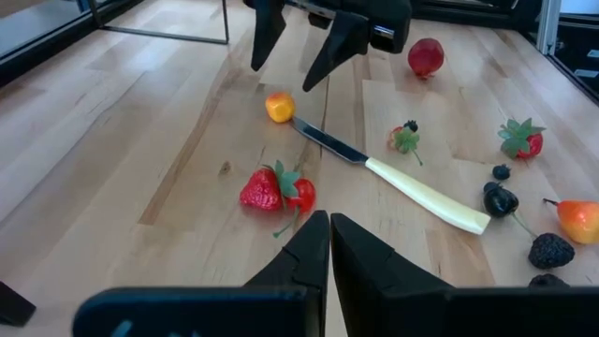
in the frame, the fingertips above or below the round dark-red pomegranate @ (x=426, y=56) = Below
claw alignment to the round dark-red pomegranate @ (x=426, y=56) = Right: 6 inches; up: 2 inches
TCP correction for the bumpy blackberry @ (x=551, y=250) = Right: 7 inches; down: 3 inches
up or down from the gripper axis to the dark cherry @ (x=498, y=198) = Down
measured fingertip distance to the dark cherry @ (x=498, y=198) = 8 inches
